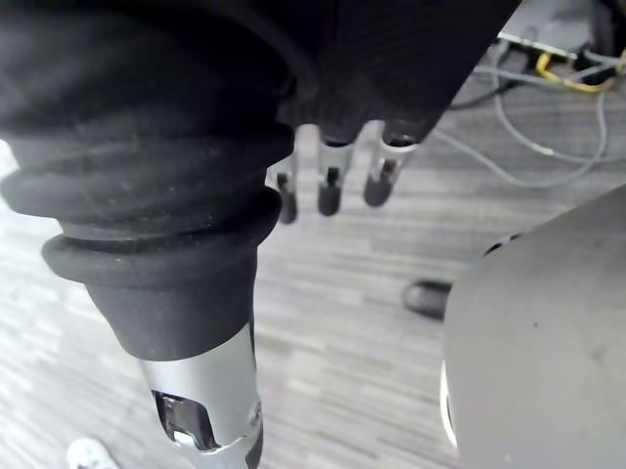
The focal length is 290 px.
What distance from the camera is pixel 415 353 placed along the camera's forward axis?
57.6cm

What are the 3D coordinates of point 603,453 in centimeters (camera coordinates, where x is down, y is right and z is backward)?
(7.8, 11.1, -10.6)

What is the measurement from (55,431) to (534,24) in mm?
1659

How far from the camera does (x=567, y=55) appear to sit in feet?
1.625

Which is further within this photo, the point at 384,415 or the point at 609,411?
the point at 384,415

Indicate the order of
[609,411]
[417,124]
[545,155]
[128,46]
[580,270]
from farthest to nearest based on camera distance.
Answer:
[545,155]
[580,270]
[609,411]
[417,124]
[128,46]

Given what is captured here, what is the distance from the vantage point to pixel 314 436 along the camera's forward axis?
638 millimetres

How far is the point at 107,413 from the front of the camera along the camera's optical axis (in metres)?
0.879

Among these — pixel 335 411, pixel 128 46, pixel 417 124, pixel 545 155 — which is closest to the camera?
pixel 128 46

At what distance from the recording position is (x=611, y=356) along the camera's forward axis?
0.117 meters

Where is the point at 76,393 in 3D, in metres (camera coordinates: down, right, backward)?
(0.475, -0.731, -0.943)

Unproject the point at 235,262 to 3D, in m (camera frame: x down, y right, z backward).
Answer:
(0.003, -0.013, -0.056)

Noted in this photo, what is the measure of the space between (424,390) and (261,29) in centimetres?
64.6

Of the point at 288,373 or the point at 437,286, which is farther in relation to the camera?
the point at 288,373

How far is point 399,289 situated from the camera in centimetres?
60.3

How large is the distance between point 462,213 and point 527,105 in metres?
0.231

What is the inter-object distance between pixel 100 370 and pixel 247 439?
1.085 m

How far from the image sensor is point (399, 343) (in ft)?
1.936

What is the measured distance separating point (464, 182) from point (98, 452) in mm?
1232

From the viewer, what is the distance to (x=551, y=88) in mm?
539

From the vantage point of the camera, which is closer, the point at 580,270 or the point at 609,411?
the point at 609,411

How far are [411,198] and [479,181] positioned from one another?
0.128 meters

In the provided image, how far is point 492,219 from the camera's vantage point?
22.00 inches
